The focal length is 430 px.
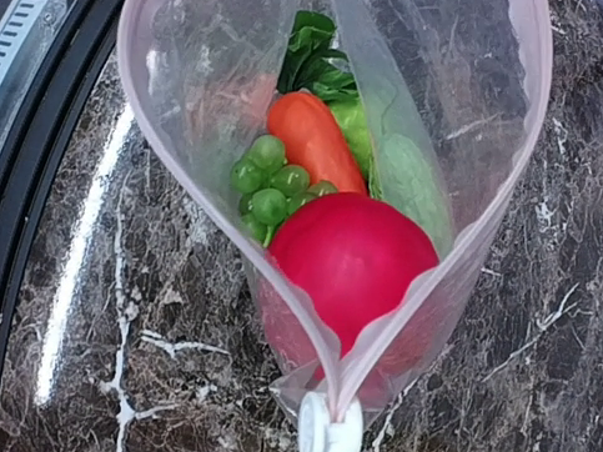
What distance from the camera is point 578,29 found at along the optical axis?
47.4 centimetres

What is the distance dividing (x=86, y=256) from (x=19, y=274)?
0.205 feet

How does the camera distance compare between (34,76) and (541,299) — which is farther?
(541,299)

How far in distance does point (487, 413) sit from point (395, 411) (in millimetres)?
107

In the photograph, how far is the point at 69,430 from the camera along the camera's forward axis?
0.287 m

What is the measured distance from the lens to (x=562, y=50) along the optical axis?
0.457 m

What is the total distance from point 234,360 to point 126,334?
0.088 metres

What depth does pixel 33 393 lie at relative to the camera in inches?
11.16

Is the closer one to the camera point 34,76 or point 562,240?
point 34,76

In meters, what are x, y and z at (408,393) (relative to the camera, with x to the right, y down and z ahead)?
(0.095, 0.150, 0.354)

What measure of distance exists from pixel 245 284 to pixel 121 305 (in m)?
0.100

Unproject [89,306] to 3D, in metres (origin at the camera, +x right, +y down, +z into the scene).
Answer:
(-0.167, 0.061, 0.305)

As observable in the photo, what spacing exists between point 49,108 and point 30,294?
15.5 centimetres

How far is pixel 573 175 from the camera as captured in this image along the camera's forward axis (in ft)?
1.415

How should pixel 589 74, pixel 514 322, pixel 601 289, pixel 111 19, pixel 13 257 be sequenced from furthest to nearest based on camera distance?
pixel 589 74, pixel 601 289, pixel 514 322, pixel 111 19, pixel 13 257

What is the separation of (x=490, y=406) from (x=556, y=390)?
0.098m

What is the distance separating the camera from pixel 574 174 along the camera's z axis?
0.432 m

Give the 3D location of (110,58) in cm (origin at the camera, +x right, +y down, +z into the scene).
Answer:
(-16.7, -14.7, 33.0)

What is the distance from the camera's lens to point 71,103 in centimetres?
32.2

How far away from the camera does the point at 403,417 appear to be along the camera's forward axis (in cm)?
35.1

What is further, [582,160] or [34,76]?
[582,160]

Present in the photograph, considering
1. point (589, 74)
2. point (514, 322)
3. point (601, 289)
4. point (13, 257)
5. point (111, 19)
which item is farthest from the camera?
point (589, 74)

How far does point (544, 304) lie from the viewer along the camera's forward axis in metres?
0.400
